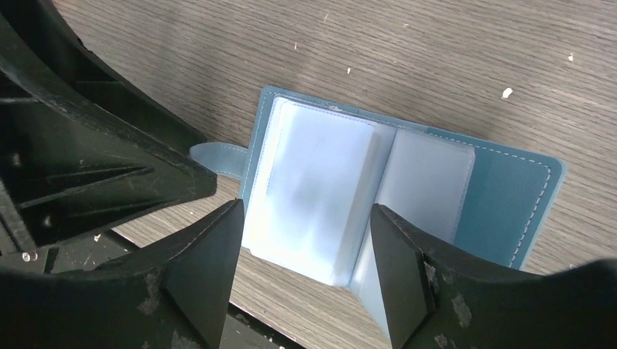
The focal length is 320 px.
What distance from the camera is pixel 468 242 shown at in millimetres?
125

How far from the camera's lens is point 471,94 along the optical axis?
15.9 centimetres

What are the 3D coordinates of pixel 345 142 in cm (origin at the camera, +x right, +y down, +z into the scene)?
(1.8, -1.8, 16.6)

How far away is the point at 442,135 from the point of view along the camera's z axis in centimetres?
14.6

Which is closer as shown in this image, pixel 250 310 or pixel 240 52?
pixel 240 52

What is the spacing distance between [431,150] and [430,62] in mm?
57

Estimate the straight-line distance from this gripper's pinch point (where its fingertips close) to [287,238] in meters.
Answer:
0.041

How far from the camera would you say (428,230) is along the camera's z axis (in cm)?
13.4

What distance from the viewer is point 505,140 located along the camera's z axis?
0.517 ft

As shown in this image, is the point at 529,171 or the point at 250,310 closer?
the point at 529,171

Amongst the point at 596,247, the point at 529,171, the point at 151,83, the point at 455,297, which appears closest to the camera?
the point at 455,297

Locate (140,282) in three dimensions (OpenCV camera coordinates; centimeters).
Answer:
(-3.5, 2.2, 6.4)

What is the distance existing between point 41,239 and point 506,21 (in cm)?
23.0

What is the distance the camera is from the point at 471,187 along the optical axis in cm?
12.5

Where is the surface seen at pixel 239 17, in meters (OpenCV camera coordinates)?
(-0.043, -0.095, 0.189)

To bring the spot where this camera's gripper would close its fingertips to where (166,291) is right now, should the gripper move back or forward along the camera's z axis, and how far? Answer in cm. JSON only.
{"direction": "back", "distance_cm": 7.5}

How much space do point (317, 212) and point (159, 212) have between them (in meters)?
0.124

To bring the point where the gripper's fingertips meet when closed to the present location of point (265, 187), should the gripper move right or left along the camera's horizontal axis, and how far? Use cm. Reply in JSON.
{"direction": "left", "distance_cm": 2.3}

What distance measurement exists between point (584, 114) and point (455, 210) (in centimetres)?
8.5

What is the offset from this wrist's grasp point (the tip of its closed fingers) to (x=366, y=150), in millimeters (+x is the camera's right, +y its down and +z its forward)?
(32, -30, 14)

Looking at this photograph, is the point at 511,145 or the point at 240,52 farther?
the point at 240,52

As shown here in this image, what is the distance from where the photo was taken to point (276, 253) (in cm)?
18.6

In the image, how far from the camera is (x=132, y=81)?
8.55 inches

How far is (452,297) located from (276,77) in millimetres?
156

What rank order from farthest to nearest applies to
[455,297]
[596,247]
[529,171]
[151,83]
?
[151,83] > [596,247] > [529,171] > [455,297]

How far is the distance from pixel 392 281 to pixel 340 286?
0.245ft

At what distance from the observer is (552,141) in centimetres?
15.2
